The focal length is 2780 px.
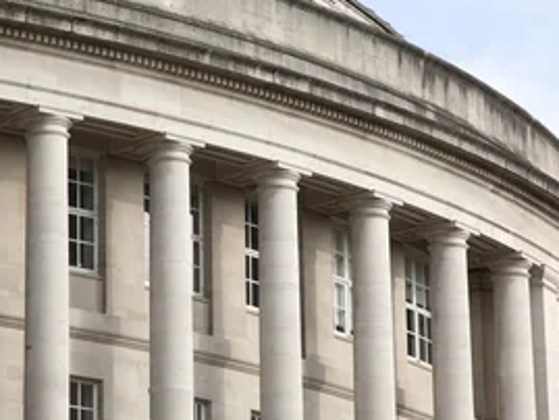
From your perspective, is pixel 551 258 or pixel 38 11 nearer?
pixel 38 11

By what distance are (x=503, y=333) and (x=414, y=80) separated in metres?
5.45

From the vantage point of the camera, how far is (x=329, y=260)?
51512mm

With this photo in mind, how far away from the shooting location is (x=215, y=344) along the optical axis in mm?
48781

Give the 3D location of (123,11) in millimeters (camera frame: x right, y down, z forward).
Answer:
(-2628, -3349, 46893)

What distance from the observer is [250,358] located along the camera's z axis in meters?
49.4

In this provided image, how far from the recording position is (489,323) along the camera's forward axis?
181ft

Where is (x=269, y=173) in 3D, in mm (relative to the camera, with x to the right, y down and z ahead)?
(-182, -637, 48807)

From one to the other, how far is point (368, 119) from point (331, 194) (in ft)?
4.97

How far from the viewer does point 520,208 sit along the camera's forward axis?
54.6 metres

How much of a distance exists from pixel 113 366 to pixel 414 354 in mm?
8231

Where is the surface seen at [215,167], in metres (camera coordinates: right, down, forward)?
(-1.13, -0.75, 49.05)

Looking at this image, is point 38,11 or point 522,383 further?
point 522,383

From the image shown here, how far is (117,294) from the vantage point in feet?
156

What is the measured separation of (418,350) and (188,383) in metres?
8.17

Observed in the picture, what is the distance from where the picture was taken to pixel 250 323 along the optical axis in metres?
49.7

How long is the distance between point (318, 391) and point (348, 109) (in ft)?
17.0

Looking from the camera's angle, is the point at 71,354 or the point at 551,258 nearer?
the point at 71,354

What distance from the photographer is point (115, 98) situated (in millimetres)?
46643

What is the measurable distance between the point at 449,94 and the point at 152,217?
849 centimetres

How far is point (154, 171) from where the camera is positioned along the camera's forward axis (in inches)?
1867
